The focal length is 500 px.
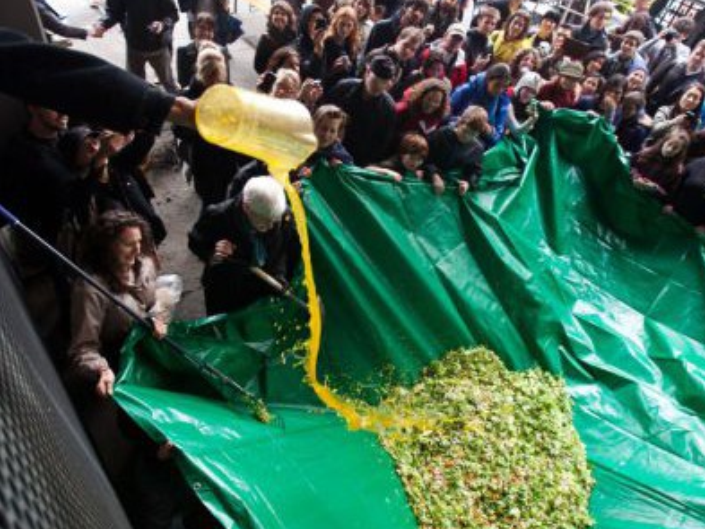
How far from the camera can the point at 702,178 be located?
3.90 m

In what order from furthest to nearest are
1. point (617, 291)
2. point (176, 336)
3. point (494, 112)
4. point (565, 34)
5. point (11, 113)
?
point (565, 34) > point (494, 112) > point (617, 291) > point (11, 113) > point (176, 336)

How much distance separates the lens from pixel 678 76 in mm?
5813

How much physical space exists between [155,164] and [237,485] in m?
3.69

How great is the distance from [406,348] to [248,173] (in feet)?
4.55

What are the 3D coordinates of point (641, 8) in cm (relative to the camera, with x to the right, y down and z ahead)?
(405, -359, 686)

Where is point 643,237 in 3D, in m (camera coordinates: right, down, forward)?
(2.35, -0.22, 3.96)

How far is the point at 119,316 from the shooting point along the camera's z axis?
2259mm

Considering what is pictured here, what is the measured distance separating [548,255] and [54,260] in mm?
3137

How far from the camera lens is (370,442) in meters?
2.54

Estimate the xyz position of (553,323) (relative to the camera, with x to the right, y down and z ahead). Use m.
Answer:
(1.27, 0.37, 3.12)

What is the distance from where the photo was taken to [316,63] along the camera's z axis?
4428mm

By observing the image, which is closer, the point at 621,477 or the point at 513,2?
the point at 621,477

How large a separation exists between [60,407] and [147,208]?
6.80ft

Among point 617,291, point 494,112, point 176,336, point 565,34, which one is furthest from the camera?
point 565,34

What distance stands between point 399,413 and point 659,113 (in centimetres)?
467

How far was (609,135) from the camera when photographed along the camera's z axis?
4.00 m

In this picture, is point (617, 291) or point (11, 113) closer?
point (11, 113)

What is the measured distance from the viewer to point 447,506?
2.46 m

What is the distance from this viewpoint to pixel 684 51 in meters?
6.59

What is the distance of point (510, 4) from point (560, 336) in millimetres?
4720

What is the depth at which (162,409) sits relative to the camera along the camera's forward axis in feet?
6.23

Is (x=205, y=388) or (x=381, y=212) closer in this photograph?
(x=205, y=388)
